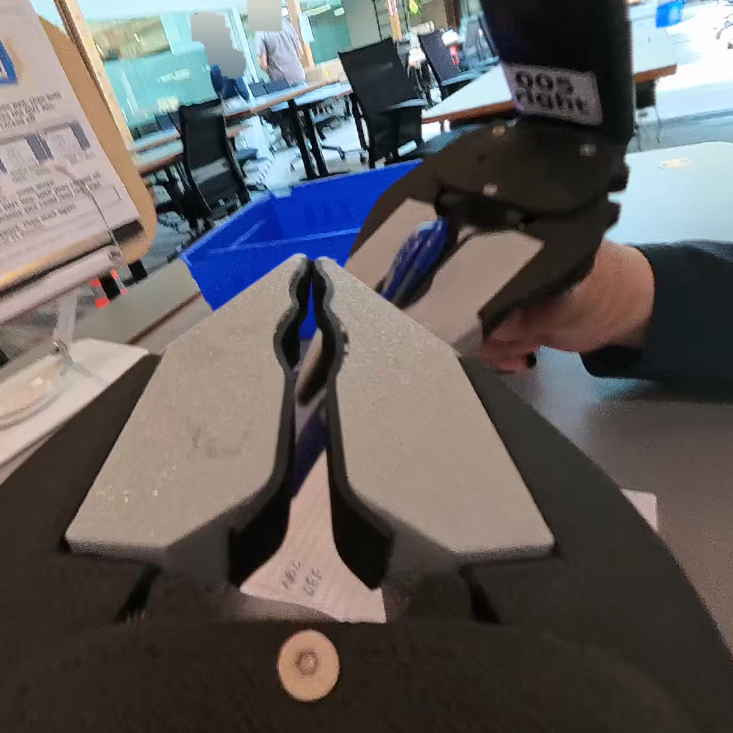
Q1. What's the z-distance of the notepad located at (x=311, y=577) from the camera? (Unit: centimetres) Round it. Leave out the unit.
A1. 27

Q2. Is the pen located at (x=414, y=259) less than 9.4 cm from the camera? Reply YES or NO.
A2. NO

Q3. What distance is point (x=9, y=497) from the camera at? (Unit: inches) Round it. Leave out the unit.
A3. 3

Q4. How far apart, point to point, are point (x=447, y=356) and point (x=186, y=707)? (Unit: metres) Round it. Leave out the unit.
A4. 0.07

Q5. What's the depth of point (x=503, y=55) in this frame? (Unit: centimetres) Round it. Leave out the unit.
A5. 20

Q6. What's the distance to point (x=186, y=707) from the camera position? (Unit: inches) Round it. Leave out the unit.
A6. 2

